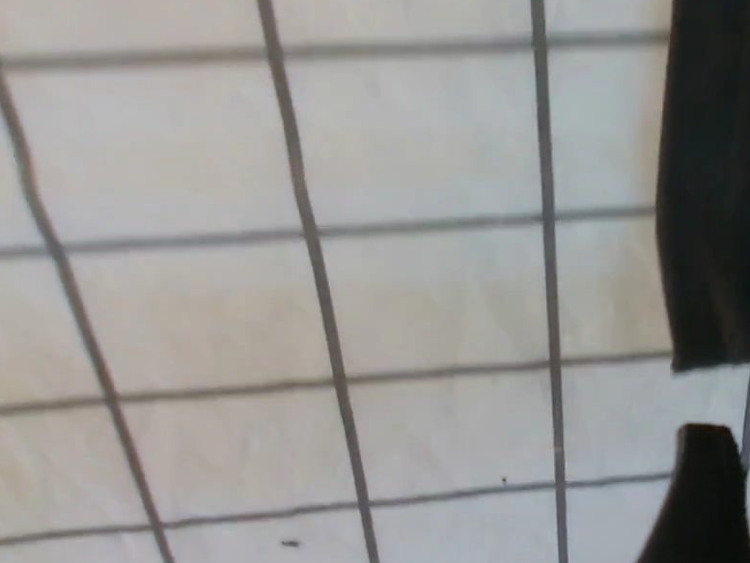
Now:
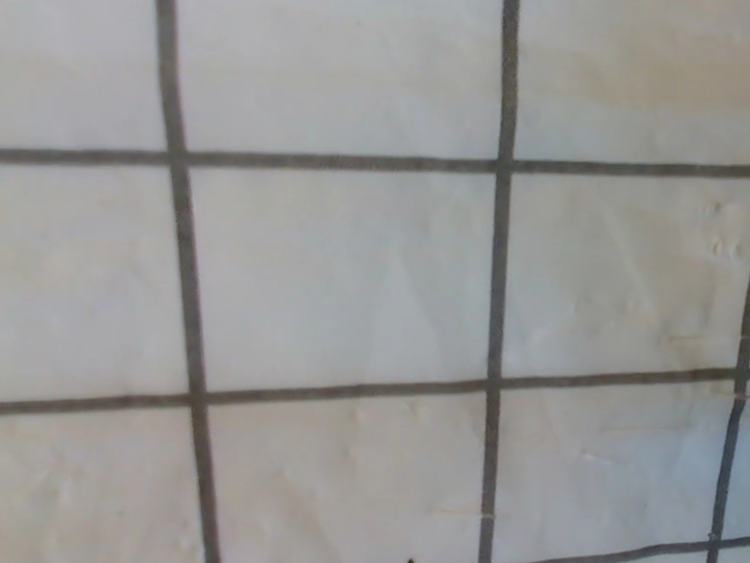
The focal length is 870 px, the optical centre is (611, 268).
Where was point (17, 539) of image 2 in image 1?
[234, 473]
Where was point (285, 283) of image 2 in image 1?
[394, 304]
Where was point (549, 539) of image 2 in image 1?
[607, 465]
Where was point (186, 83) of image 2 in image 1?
[310, 179]
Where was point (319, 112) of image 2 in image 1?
[406, 189]
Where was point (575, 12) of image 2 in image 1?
[595, 97]
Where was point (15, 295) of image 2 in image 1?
[213, 324]
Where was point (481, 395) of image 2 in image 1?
[545, 371]
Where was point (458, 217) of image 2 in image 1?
[516, 252]
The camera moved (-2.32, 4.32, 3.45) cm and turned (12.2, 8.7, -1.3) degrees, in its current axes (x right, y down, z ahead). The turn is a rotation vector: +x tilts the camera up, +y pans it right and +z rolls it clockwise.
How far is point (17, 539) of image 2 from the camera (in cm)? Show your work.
Match in image 1: (234, 473)
Lens distortion: small
Corrected for the turn = (234, 473) rotated by (-12.2, -8.7, 1.3) degrees = (16, 699)
Shift in y = 699 - 539 = 160 px
Pixels from centre = 699 - 268 = 431 px
Depth = (focal length * move down - pixels from centre * move ahead) / shift = (870 * 4.32 - 431 * 3.45) / 160 = (3758.4 - 1486.95) / 160 = 2271.45 / 160 = 14.2 cm
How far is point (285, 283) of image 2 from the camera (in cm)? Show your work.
Match in image 1: (394, 304)
Lens distortion: small
Corrected for the turn = (394, 304) rotated by (-12.2, -8.7, 1.3) degrees = (234, 494)
Shift in y = 494 - 283 = 211 px
Pixels from centre = 494 - 268 = 226 px
Depth = (focal length * move down - pixels from centre * move ahead) / shift = (870 * 4.32 - 226 * 3.45) / 211 = (3758.4 - 779.7) / 211 = 2978.7 / 211 = 14.1 cm
